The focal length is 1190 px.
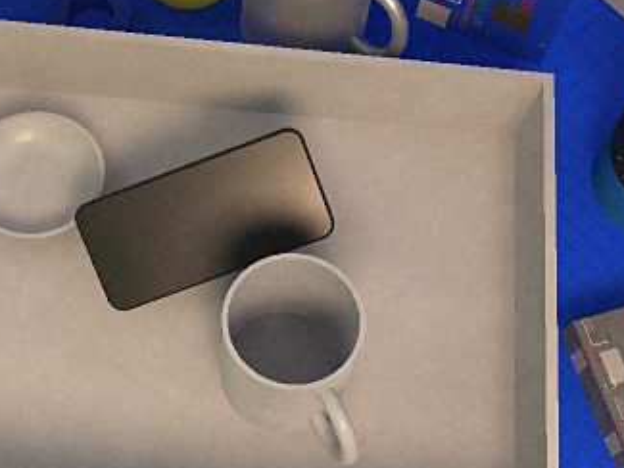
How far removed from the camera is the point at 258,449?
0.704m

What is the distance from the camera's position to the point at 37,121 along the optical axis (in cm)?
75.9

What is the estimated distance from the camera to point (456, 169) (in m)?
0.787

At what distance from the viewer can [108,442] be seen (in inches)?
27.47

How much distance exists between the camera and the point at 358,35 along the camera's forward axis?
787 millimetres

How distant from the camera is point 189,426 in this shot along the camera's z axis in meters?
0.706

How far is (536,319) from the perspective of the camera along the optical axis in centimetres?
69.5

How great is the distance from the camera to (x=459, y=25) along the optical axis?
0.822 metres

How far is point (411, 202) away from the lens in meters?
0.775
